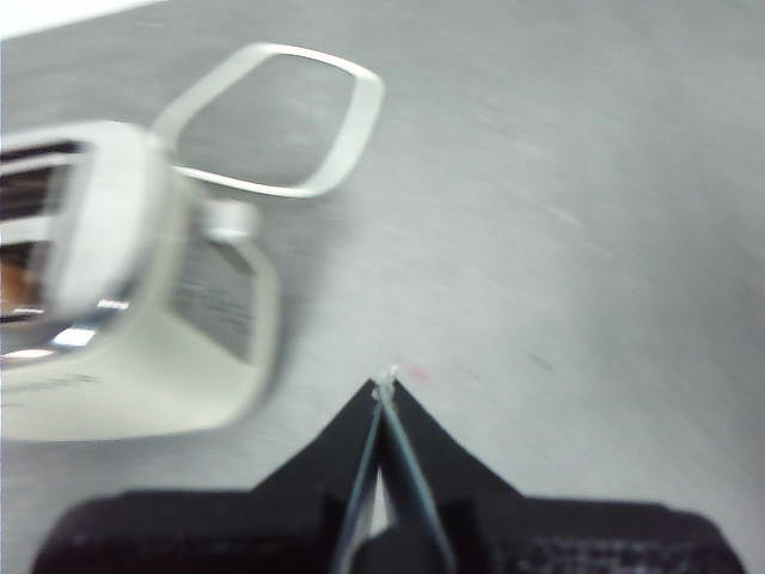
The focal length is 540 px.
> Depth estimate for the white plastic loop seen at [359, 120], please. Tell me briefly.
Close to 524 mm.
